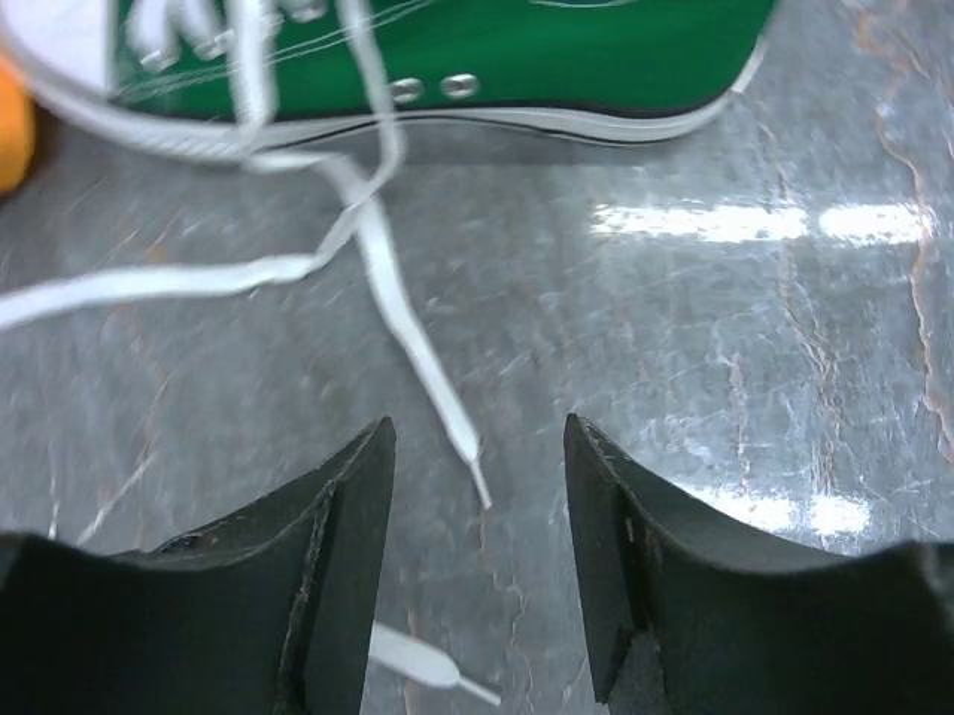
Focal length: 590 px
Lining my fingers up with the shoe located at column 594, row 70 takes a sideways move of 1.3 inches right.
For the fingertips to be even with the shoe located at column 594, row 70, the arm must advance 3.5 inches.
